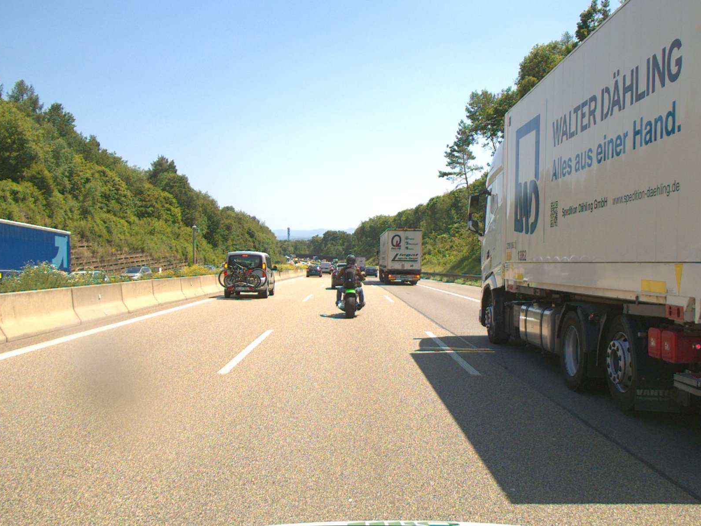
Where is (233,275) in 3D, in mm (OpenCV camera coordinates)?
(-4516, 444, 27522)

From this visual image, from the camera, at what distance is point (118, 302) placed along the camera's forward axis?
19267 millimetres

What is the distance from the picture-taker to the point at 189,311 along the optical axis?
21.3 metres

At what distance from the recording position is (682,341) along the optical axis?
598 centimetres

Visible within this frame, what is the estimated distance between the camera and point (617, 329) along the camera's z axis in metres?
7.43

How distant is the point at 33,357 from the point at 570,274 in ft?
26.3

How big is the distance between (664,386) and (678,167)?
186cm

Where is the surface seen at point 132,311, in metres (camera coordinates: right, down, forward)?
(-6.11, 1.29, 19.98)

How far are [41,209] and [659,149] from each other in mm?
72685

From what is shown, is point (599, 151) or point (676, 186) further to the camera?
point (599, 151)

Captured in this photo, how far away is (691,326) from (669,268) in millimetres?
544

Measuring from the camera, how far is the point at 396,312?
21511mm

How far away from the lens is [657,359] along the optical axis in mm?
6311

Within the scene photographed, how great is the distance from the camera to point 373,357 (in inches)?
443

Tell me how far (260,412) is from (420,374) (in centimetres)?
306

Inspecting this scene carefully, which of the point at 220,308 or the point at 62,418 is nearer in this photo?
the point at 62,418

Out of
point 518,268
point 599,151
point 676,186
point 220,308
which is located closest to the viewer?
point 676,186

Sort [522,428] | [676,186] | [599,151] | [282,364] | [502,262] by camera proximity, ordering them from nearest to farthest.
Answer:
[676,186], [522,428], [599,151], [282,364], [502,262]

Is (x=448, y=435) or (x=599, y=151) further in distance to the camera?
(x=599, y=151)

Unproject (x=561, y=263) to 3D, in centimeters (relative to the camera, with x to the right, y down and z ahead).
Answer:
(272, 0, 906)

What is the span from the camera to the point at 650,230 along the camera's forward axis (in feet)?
20.9

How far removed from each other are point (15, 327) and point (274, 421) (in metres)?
8.45

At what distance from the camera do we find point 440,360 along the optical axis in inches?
429
